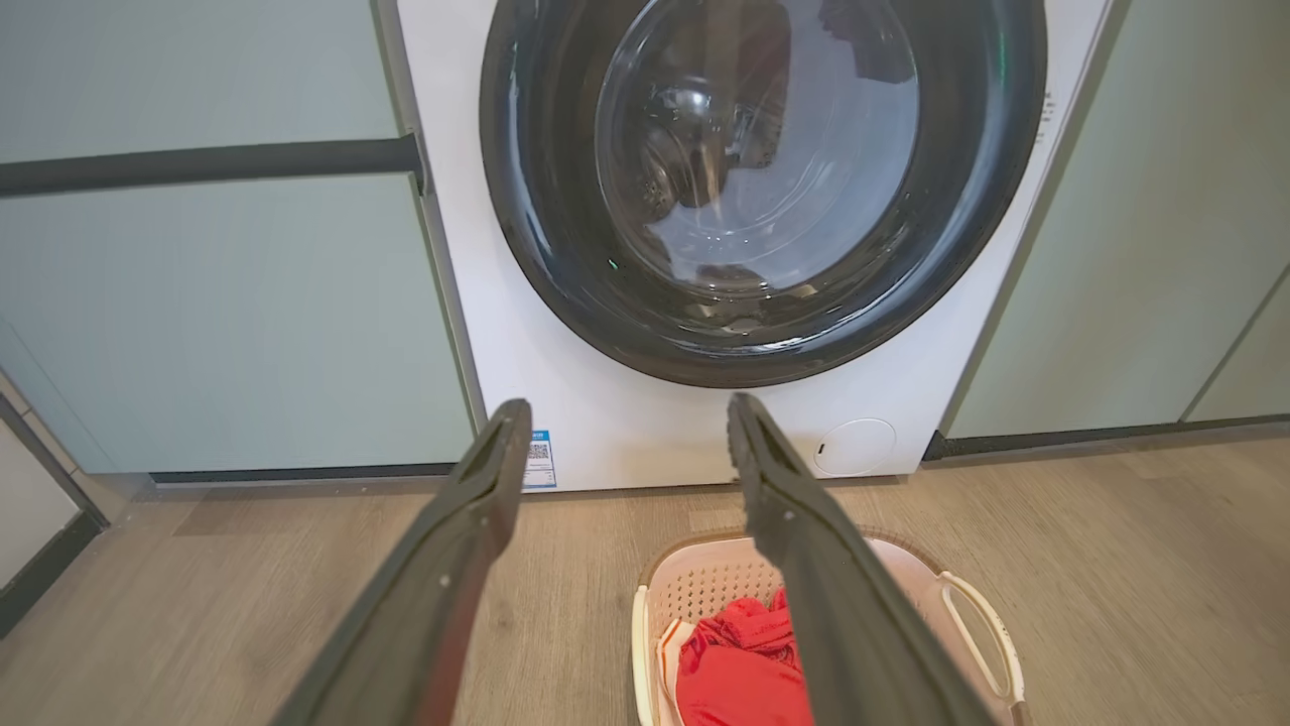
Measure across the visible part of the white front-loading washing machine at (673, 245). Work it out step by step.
Physical span ~ 59.3 cm
Opposite edges: (446, 245), (1016, 245)
Span in pixels = 1016 - 446 = 570 px
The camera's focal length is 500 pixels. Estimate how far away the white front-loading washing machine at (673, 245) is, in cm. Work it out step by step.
Distance = focal length * physical span / span in pixels = 500 * 59.3 / 570 = 52.0 cm
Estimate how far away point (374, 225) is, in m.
0.470
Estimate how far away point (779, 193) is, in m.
0.489
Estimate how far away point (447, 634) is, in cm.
6.4
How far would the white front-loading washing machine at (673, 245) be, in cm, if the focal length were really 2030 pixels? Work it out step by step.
Distance = focal length * physical span / span in pixels = 2030 * 59.3 / 570 = 211.2 cm
